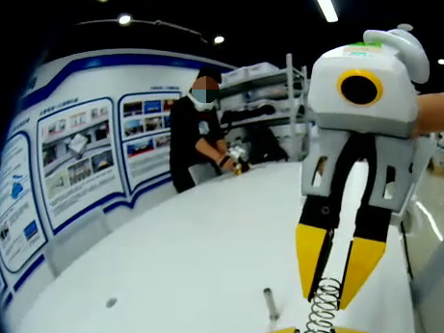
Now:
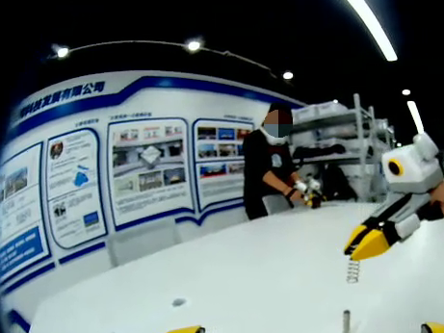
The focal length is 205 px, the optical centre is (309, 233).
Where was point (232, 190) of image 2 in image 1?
[160, 164]
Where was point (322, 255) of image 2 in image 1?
[247, 223]
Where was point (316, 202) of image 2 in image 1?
[244, 166]
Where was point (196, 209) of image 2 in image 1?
[127, 191]
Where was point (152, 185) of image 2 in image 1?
[82, 175]
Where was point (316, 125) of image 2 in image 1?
[245, 88]
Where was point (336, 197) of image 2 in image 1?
[266, 159]
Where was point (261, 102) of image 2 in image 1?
[190, 69]
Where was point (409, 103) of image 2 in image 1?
hidden
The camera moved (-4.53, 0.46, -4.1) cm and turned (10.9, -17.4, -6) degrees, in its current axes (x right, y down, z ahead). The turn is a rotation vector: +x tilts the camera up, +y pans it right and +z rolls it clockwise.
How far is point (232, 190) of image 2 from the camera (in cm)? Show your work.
Same point in image 1: (160, 164)
Lens distortion: too large to triangulate
Depth ≈ 245.4 cm
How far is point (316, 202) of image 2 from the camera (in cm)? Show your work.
Same point in image 1: (244, 166)
Lens distortion: too large to triangulate
Depth ≈ 158.8 cm
